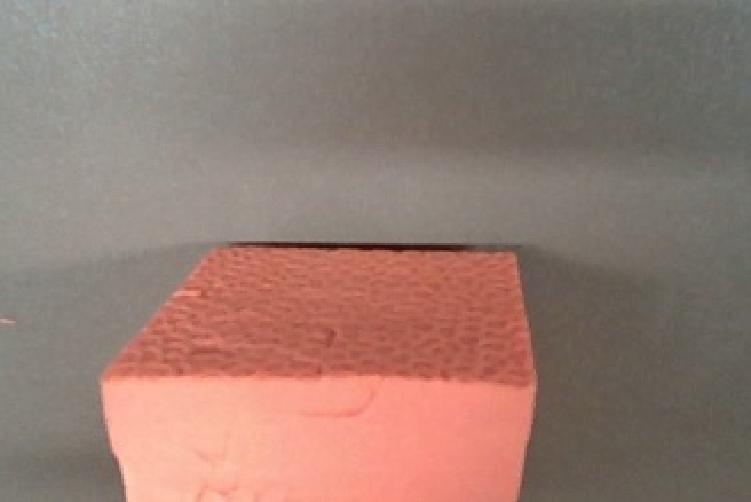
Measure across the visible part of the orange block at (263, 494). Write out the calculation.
Real span ~ 5.6 cm
Edges: (127, 492), (516, 499)
Span in pixels = sqrt((516 - 127)**2 + (499 - 492)**2) = 389 px
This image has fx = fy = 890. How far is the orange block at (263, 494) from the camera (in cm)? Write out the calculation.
Distance from the camera = focal length * real span / span in pixels = 890 * 5.6 / 389 = 12.8 cm
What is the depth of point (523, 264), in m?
0.185
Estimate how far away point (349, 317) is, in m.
0.142
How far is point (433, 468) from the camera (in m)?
0.123
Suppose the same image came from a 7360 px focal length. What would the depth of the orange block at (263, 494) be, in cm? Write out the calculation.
Distance from the camera = focal length * real span / span in pixels = 7360 * 5.6 / 389 = 106.0 cm
